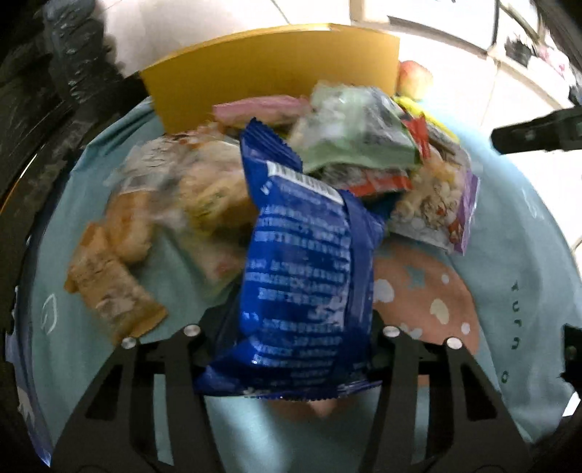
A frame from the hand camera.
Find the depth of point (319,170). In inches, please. Approximately 5.4 in
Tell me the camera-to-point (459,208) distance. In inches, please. Approximately 4.6 in
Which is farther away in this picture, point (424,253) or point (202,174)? Point (424,253)
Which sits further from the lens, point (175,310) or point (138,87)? Point (138,87)
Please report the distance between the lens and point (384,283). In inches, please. Approximately 5.3 in
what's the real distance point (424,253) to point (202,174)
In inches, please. Approximately 6.3 in
